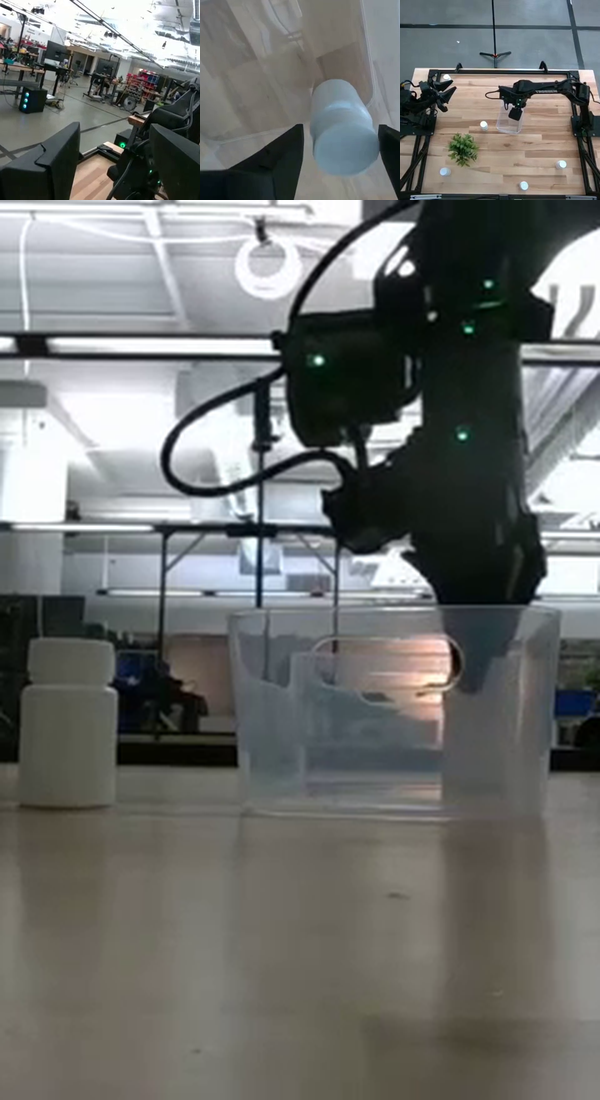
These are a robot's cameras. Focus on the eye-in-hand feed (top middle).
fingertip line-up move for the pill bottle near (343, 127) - Left 0.002 meters / up 0.012 meters
